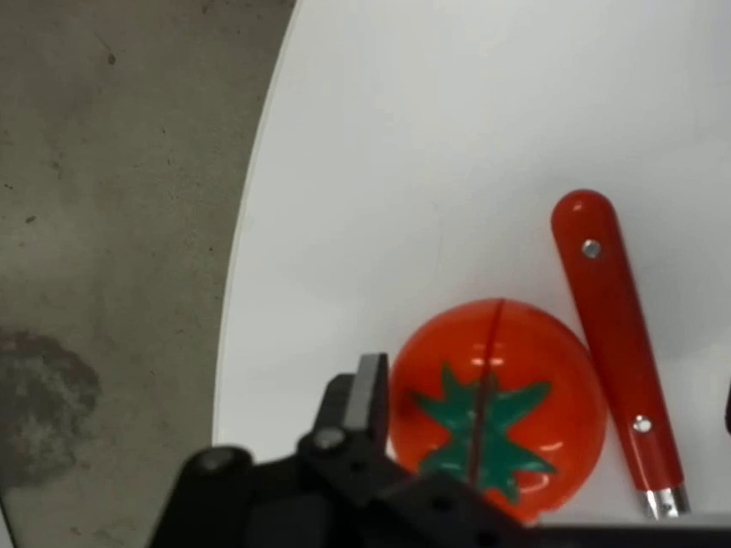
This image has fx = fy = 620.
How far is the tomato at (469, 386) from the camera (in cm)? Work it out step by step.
Physical size ~ 6.0 cm
Endpoints: (398, 354), (601, 447)
Size in pixels = sqrt((601 - 398)**2 + (447 - 354)**2) = 223 px
Distance from the camera = focal length * physical size / size in pixels = 620 * 6.0 / 223 = 16.7 cm
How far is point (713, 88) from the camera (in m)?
0.167
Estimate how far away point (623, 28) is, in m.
0.172
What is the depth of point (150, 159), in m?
0.996
